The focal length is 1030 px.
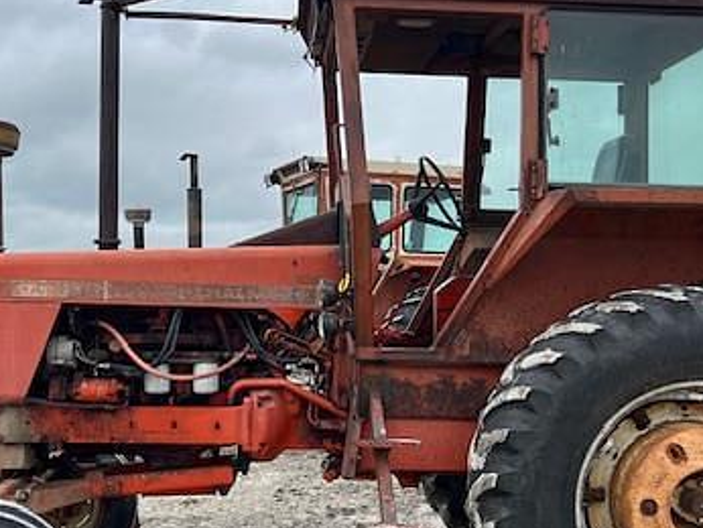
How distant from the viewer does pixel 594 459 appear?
3.50 metres

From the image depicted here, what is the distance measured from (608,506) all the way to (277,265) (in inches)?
62.3

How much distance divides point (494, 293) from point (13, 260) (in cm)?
187

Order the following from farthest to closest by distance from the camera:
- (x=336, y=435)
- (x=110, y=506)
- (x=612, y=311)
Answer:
(x=110, y=506) → (x=336, y=435) → (x=612, y=311)

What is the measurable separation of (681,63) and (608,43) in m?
0.31

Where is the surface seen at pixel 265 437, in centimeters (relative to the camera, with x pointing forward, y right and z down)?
(397, -34, 67)

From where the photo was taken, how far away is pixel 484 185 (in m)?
4.97

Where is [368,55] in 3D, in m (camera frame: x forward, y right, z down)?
(4.60, 0.08, -0.91)

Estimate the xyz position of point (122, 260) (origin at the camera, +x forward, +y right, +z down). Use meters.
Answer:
(4.09, -0.90, -0.01)

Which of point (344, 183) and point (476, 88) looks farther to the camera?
point (476, 88)

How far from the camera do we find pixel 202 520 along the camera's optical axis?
615 cm

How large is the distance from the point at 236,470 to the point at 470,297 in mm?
1220

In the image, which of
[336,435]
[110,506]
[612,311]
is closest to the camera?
[612,311]

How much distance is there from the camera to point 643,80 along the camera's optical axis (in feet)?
13.2

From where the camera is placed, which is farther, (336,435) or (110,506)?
(110,506)

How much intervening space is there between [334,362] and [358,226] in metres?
0.61

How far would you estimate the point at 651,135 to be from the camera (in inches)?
157

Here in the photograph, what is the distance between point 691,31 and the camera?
397 centimetres

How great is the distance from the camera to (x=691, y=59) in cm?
401

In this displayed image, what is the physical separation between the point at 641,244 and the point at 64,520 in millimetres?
2992

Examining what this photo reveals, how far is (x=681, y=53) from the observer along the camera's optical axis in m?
4.02

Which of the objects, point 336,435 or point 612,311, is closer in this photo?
point 612,311

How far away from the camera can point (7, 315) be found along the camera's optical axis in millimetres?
4014
